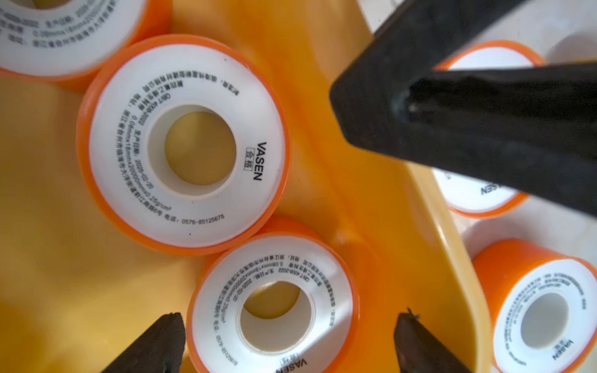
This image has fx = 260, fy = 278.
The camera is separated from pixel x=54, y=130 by 9.5 cm.
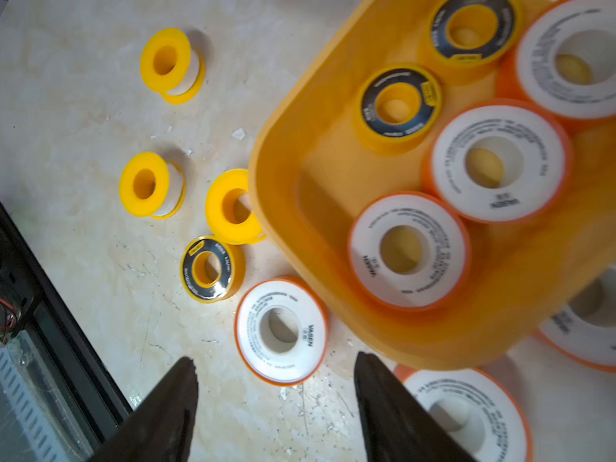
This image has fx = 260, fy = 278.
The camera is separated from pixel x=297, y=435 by 21.1 cm.
